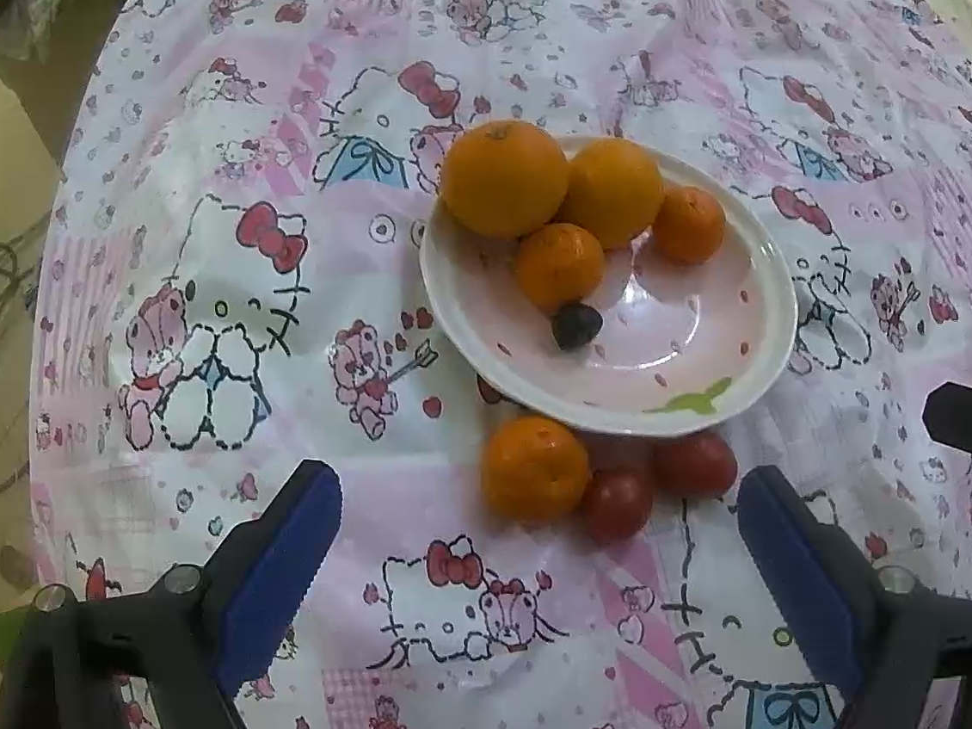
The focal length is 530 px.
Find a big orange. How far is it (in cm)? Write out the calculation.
Position in the image: (502, 182)
Edge pixels: (440, 173), (567, 185)
Apparent size = sqrt((567 - 440)^2 + (185 - 173)^2) = 128 px
Real size ≈ 6.1 cm
Distance from the camera = focal length * real size / apparent size = 530 * 6.1 / 128 = 25.3 cm
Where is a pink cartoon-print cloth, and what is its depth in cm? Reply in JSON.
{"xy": [235, 318], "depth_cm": 22.2}
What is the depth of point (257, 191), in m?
0.254
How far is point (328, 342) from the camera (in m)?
0.228
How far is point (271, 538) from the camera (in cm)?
8.1
